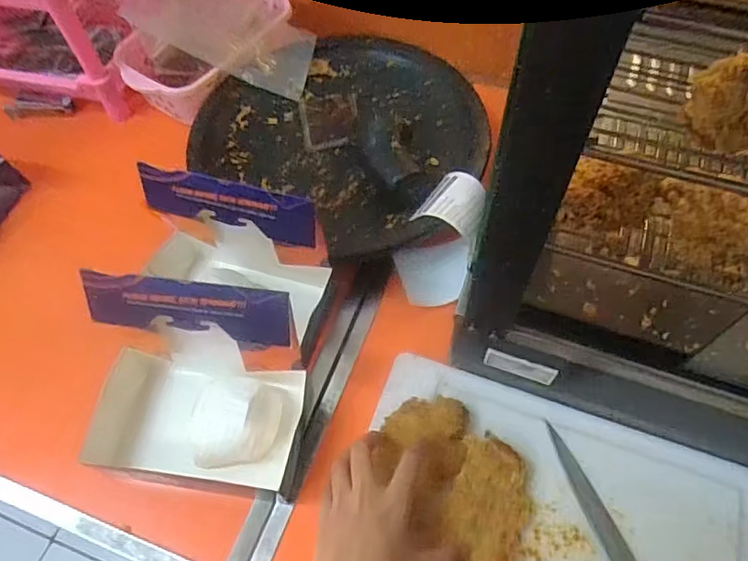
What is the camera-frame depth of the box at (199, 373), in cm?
48.2
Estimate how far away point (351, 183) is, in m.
0.65
